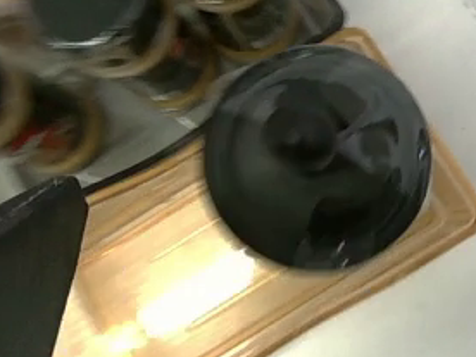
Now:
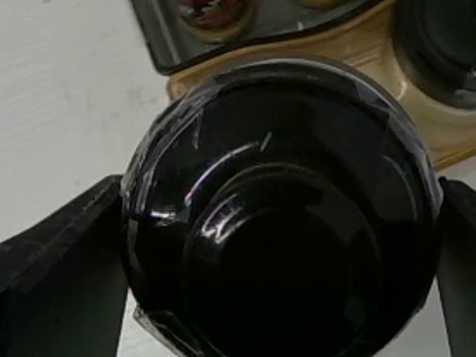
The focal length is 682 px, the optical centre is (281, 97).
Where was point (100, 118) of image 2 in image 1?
out of view
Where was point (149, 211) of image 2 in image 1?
moved
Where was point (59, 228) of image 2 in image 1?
on the gripper
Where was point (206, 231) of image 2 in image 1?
moved
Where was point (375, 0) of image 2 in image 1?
hidden
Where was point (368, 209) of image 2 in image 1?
moved
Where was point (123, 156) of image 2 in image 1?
out of view
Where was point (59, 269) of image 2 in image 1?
on the gripper
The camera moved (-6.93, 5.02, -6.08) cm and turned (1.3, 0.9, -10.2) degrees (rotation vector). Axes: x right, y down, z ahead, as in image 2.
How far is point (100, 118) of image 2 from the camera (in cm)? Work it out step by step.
In image 1: out of view, so can't triangulate
Depth by eye ≈ 35.3 cm
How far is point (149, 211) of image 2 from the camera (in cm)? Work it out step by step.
In image 1: it moved, so can't triangulate
Depth by eye ≈ 11.9 cm
